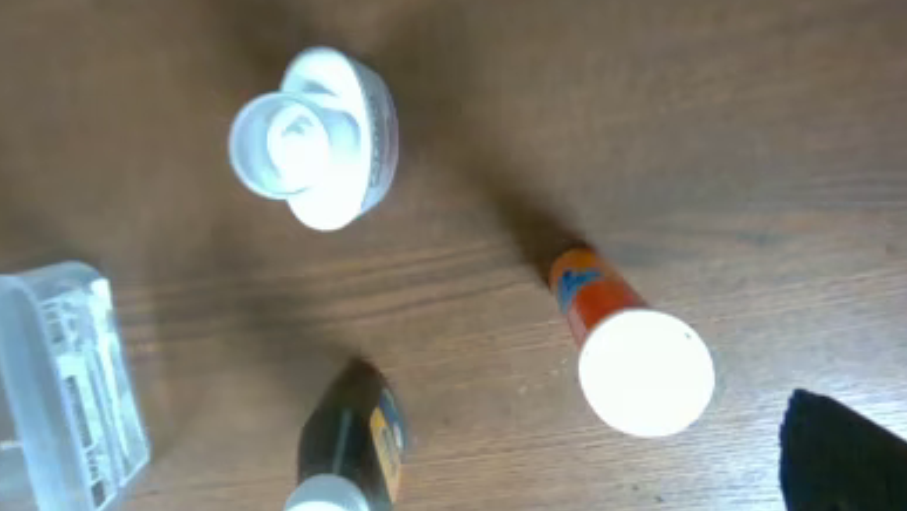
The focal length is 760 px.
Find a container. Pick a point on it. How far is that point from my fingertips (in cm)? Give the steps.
Where the fingertips would meet: at (352, 450), depth ≈ 9.5 cm
Container: at (645, 357), depth ≈ 20.5 cm
Ahead = object depth - fingertip depth = 20.5 - 9.5 = 11.0 cm
Right of the fingertips ≈ 7.9 cm
Down from the fingertips ≈ 1.6 cm
Total distance = sqrt(ahead^2 + right^2 + down^2) = sqrt(11.0^2 + 7.9^2 + 1.6^2) = 13.6 cm
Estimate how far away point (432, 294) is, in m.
0.35
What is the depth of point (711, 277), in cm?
33.1
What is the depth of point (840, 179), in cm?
32.0
